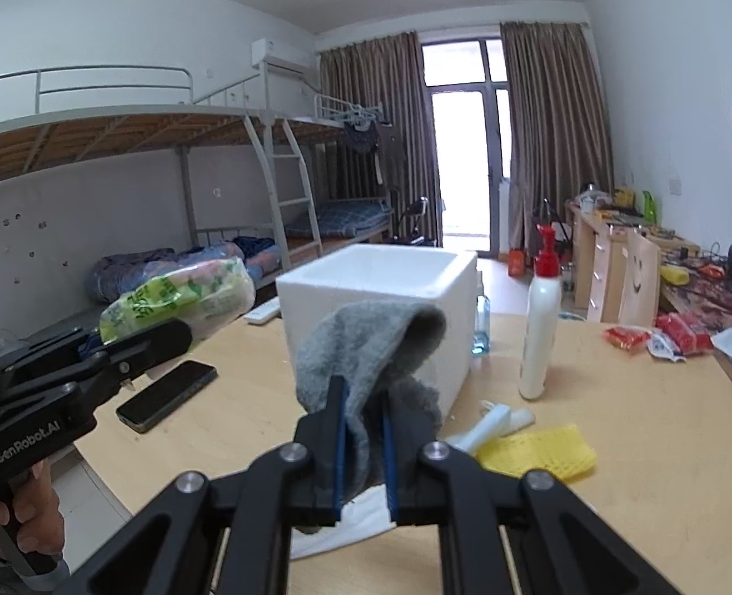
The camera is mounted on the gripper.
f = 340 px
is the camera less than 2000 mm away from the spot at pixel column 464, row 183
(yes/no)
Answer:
No.
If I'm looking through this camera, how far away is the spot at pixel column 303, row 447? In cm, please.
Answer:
~7.8 cm.
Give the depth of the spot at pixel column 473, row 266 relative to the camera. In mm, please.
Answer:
~375 mm.
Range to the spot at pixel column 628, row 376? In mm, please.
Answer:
~365 mm.
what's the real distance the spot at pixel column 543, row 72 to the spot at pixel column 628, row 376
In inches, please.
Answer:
~143.6 in.
